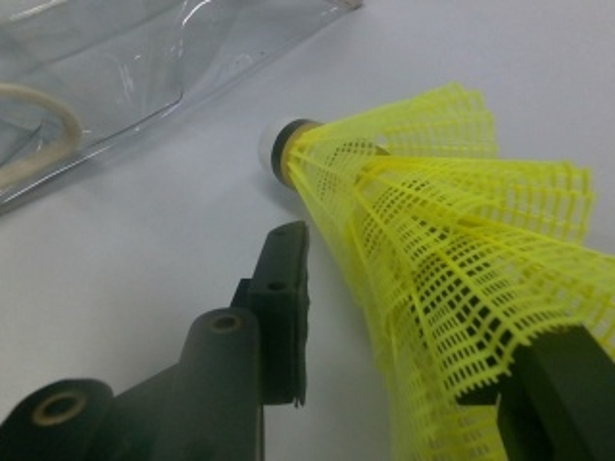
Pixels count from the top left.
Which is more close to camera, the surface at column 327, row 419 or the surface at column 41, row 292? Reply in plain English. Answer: Pretty sure it's the surface at column 327, row 419.
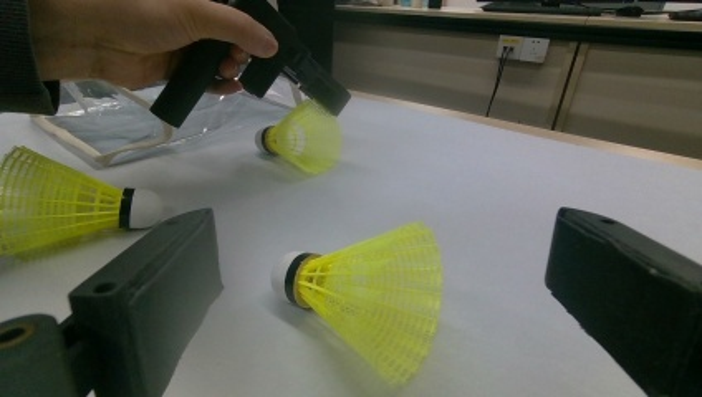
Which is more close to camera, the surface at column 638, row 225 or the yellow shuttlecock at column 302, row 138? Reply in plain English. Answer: Pretty sure it's the surface at column 638, row 225.
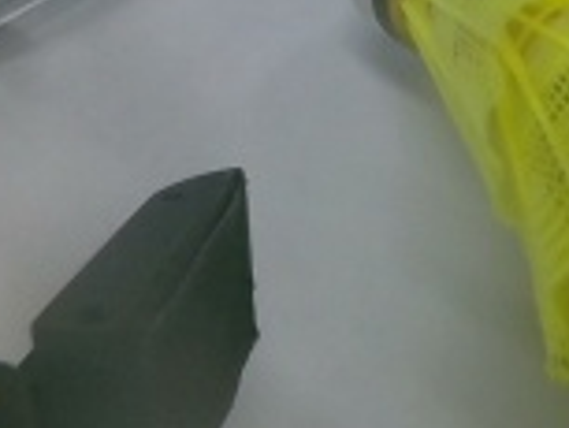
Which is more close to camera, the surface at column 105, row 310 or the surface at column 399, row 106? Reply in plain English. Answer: Pretty sure it's the surface at column 105, row 310.
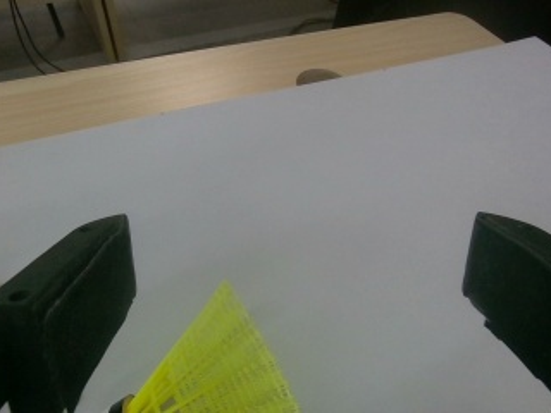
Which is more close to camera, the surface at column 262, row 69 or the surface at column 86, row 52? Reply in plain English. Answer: Pretty sure it's the surface at column 262, row 69.
